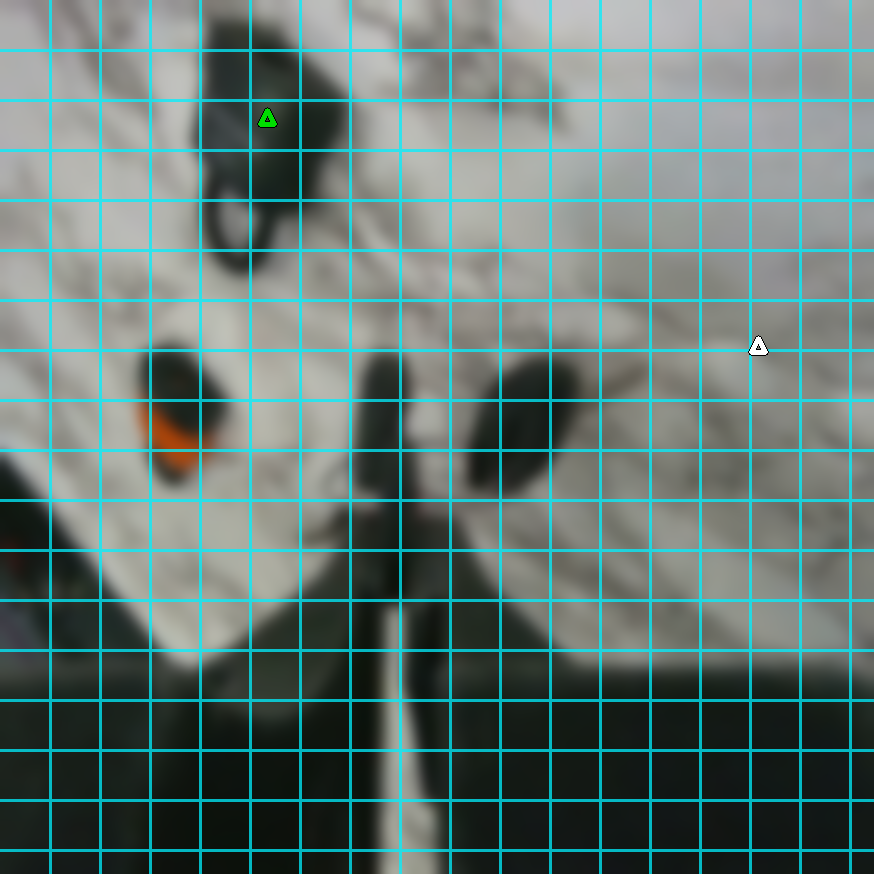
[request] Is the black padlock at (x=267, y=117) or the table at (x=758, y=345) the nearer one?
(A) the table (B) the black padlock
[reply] (A)
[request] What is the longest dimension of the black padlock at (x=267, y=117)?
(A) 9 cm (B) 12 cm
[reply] (A)
